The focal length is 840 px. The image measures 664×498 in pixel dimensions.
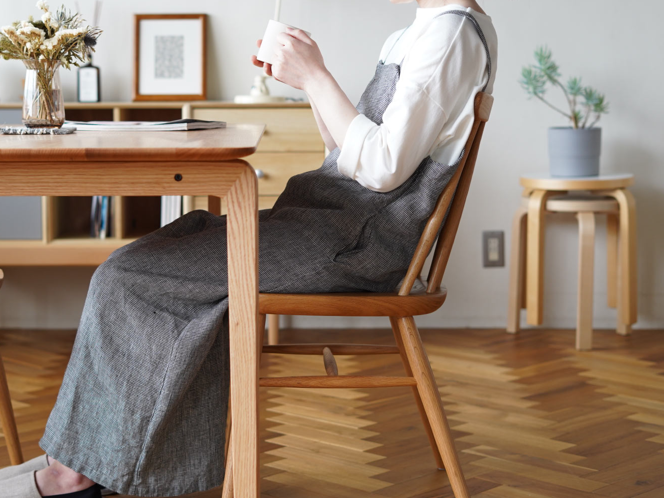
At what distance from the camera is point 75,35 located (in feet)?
5.09

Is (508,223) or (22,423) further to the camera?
(508,223)

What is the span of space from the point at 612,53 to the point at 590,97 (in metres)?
0.31

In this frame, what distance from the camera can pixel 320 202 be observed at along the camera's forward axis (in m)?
1.51

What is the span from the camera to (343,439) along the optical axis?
200 centimetres

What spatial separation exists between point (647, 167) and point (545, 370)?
1.06 meters

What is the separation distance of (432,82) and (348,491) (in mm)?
839

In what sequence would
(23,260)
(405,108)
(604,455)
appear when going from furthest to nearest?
(23,260)
(604,455)
(405,108)

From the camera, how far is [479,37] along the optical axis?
55.5 inches

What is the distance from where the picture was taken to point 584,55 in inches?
126

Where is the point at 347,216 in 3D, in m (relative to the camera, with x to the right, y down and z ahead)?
(0.03, -0.06, 1.45)

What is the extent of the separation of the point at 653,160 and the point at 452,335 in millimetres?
1022

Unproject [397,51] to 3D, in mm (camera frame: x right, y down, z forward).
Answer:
(121, -369, 1575)

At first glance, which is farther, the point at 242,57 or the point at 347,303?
the point at 242,57

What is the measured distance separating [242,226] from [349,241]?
12.8 inches

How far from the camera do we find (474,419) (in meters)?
2.16

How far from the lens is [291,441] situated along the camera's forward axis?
1989 millimetres

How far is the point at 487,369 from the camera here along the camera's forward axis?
8.68 ft

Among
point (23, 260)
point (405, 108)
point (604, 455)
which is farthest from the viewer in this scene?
point (23, 260)

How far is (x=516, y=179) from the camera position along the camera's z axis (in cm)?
325

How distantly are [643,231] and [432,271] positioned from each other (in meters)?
2.00

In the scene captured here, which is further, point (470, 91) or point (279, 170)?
point (279, 170)

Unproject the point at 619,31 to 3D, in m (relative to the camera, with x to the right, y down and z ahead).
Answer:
(1.08, -0.82, 3.18)
